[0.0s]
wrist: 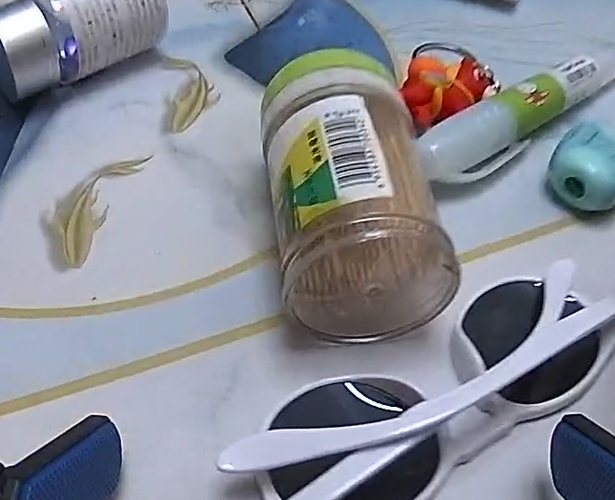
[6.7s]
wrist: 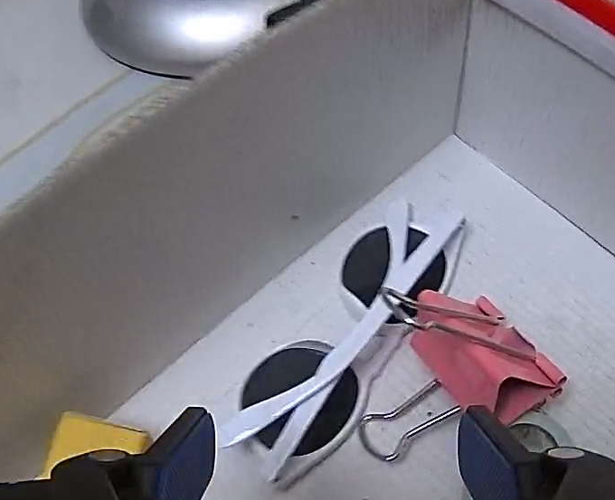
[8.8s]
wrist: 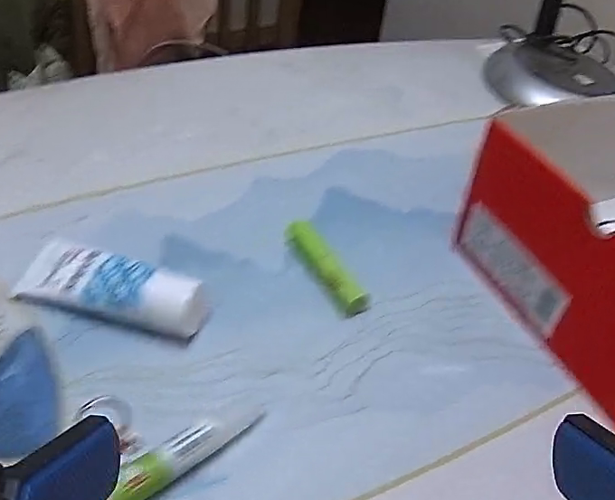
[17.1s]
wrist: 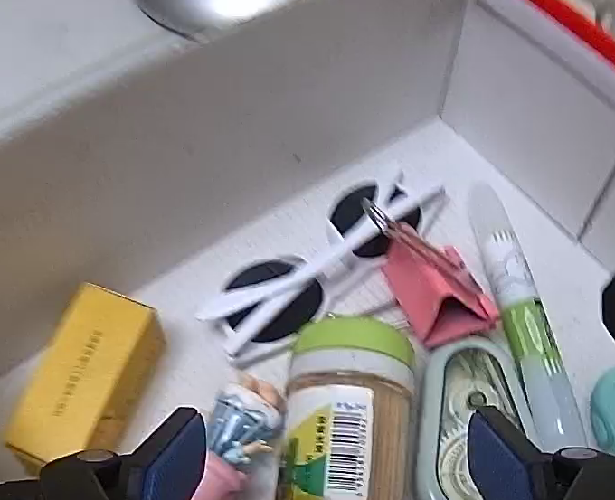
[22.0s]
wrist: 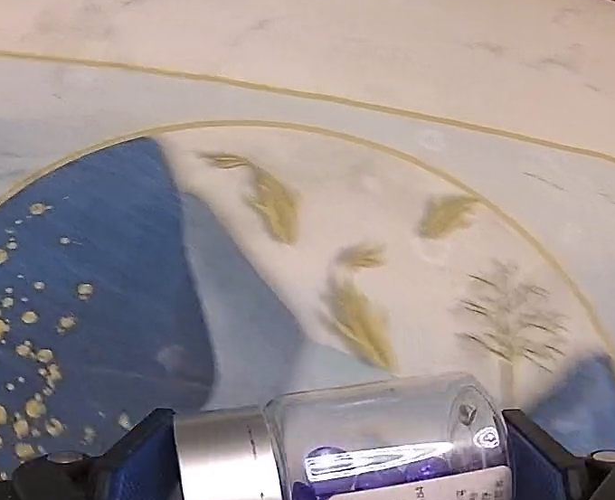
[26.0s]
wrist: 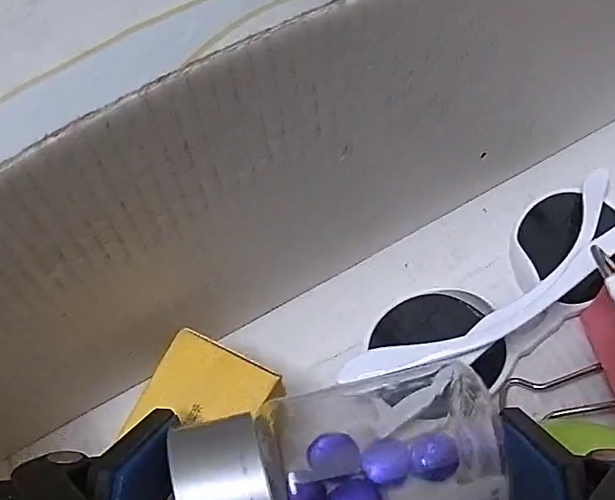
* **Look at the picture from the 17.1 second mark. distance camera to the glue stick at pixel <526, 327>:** 10.4 inches.
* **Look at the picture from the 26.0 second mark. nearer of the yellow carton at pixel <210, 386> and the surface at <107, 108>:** The surface at <107, 108>.
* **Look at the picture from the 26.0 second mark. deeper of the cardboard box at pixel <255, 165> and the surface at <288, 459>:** The cardboard box at pixel <255, 165>.
